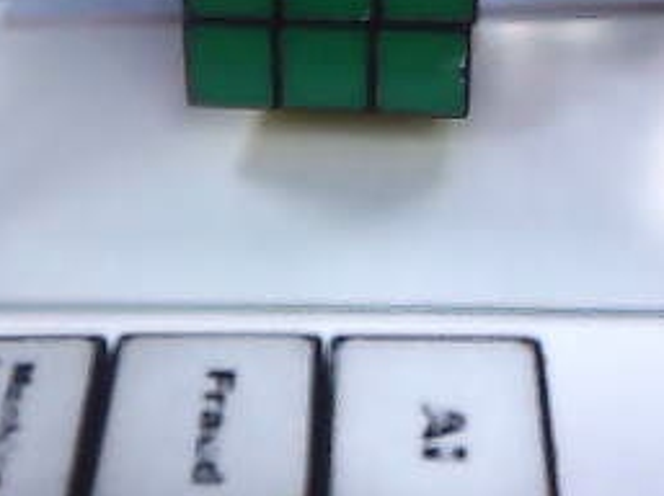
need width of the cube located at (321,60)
Roughly 1.5 cm
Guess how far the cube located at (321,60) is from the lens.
Roughly 20.8 cm
